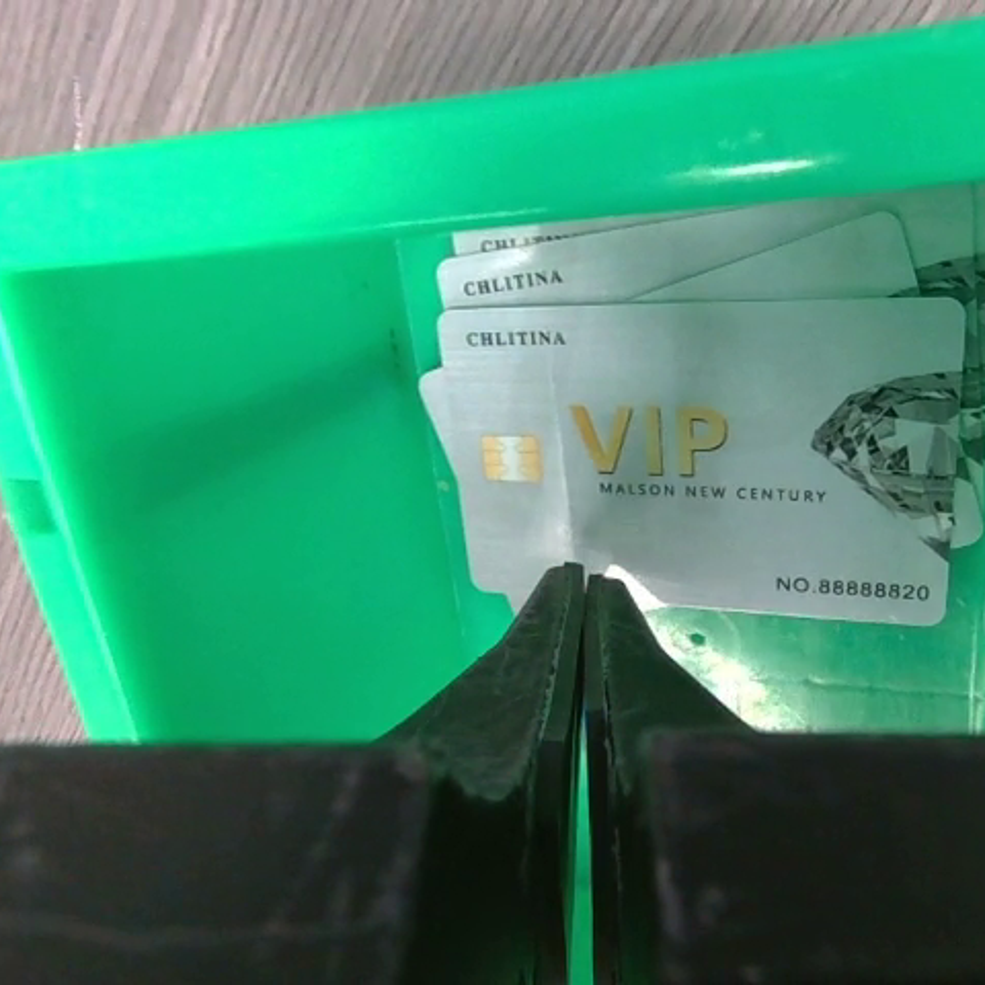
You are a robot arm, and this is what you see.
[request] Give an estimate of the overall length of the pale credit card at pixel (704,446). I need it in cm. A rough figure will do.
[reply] Roughly 9 cm
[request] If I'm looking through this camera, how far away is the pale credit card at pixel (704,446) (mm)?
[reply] Roughly 148 mm
